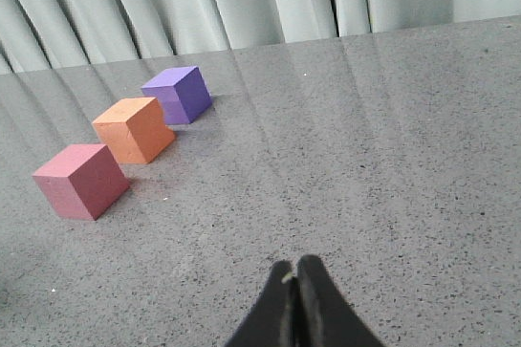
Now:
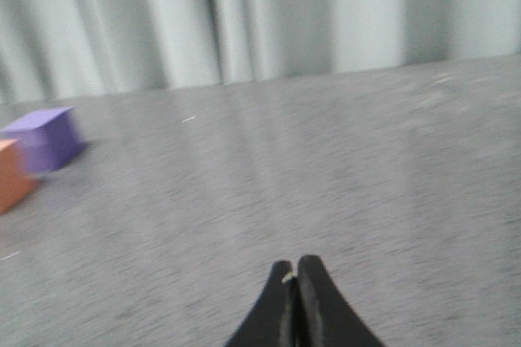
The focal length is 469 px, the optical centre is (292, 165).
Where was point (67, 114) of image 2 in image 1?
[196, 71]
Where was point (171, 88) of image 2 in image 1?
[287, 42]
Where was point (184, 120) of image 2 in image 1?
[302, 76]
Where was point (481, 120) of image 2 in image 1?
out of view
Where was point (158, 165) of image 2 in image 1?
[281, 121]
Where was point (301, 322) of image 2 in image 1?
on the gripper
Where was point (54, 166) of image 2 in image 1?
[190, 120]
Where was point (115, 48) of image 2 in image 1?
[234, 5]
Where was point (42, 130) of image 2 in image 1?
[177, 86]
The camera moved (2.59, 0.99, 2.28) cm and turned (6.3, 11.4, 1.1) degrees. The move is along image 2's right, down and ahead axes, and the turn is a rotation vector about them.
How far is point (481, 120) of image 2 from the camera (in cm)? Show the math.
Same point in image 1: out of view, so can't triangulate
Depth ≈ 50.6 cm
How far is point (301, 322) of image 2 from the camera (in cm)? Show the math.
Same point in image 1: it moves with the camera, so can't triangulate
Depth ≈ 9.0 cm
